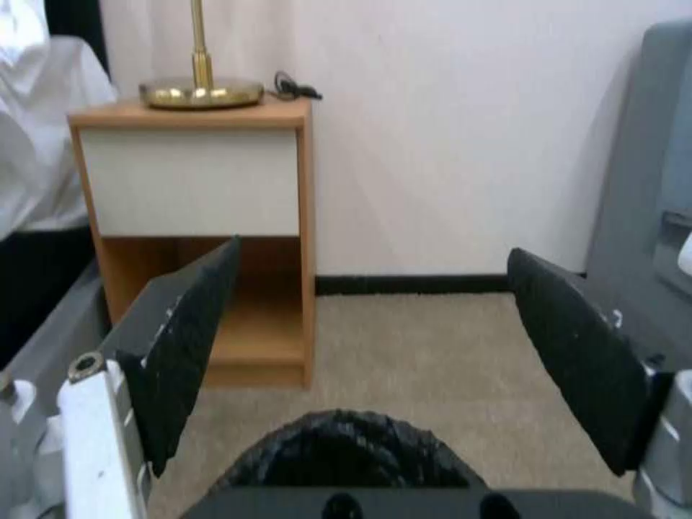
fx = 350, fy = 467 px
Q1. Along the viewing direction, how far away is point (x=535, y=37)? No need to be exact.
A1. 865 millimeters or so.

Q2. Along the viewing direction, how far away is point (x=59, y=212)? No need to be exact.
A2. 617 millimeters or so.

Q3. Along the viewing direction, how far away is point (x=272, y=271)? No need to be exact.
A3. 1000 millimeters or so.

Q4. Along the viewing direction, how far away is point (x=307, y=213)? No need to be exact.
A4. 664 millimeters or so.

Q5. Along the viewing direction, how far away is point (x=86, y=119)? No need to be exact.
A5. 564 millimeters or so.

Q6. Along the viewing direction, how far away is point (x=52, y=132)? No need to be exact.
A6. 626 millimeters or so.

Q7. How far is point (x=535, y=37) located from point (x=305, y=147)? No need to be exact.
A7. Approximately 647 millimeters.

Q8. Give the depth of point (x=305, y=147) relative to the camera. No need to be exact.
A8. It's about 616 millimeters away.

